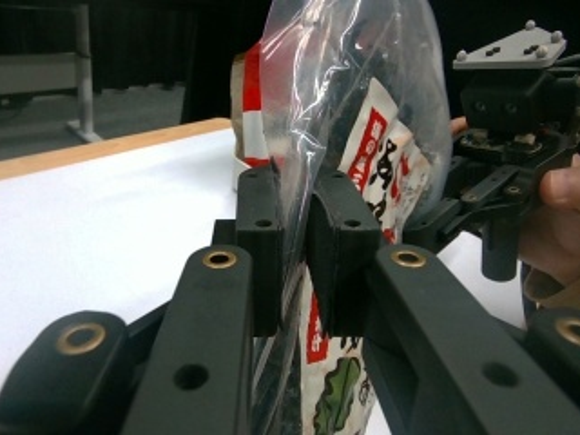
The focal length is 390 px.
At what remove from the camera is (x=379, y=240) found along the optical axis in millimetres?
83

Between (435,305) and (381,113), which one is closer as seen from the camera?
(435,305)

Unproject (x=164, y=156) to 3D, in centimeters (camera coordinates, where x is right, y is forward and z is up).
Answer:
(-17.8, 54.6, 8.6)

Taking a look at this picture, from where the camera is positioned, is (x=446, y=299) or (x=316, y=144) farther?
(x=316, y=144)

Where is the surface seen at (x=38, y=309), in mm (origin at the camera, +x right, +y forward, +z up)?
(-197, 296, -72)

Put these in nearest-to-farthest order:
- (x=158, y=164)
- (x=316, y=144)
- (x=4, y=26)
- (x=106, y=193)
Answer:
(x=316, y=144)
(x=106, y=193)
(x=158, y=164)
(x=4, y=26)

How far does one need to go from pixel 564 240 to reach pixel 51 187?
48.2 cm

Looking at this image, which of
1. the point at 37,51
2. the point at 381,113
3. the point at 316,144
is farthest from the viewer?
the point at 37,51

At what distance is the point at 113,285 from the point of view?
33.4cm

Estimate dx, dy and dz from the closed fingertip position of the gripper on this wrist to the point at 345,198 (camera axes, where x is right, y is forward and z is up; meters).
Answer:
(0.015, -0.012, 0.000)

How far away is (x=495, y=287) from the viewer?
47.9 cm

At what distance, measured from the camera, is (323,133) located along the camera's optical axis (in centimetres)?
11.1

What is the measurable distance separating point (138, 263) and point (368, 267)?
1.062 feet

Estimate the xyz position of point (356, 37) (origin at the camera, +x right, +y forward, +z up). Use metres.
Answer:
(0.020, 0.119, 0.054)

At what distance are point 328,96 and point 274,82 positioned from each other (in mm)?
16

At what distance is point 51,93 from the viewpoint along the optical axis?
1.72 meters

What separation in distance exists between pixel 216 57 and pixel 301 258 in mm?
1600

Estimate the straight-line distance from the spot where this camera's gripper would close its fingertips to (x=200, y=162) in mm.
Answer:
475

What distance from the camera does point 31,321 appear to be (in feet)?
0.94

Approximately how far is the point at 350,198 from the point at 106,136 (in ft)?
6.81

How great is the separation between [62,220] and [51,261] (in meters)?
0.07

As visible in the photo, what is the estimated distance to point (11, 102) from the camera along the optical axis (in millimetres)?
1930

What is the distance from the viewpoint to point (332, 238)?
0.08 metres

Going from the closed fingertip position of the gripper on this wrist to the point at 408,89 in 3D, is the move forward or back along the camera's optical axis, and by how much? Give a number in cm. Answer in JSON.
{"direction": "forward", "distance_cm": 4.2}

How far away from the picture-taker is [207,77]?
1575mm

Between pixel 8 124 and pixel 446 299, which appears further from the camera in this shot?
pixel 8 124

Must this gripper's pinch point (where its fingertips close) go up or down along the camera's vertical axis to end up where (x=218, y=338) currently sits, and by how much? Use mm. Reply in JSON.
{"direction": "down", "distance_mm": 22}
